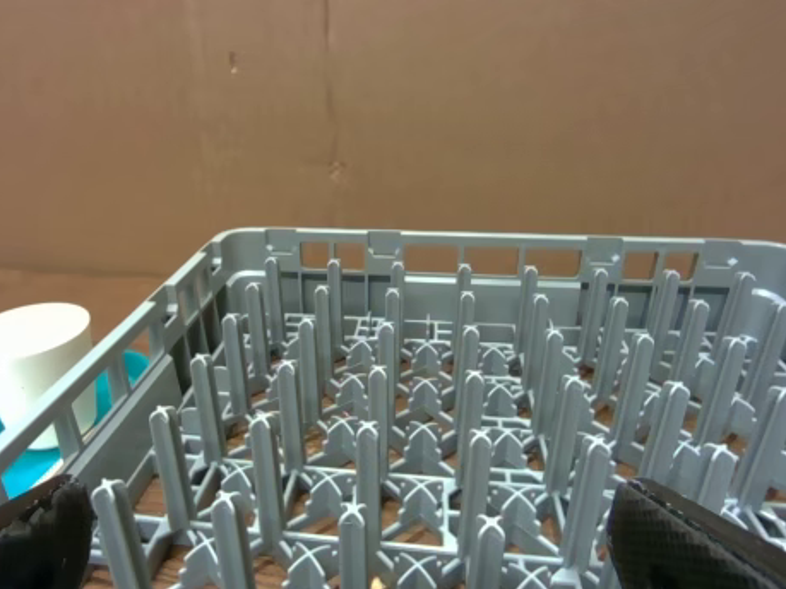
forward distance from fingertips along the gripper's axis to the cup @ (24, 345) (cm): 24.4
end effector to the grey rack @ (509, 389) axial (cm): 29.3
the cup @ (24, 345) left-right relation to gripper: left
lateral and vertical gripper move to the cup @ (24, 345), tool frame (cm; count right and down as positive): (-21.4, 10.4)
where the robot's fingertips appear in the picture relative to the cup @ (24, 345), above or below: below
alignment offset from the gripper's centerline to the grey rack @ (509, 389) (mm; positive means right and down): (122, 169)
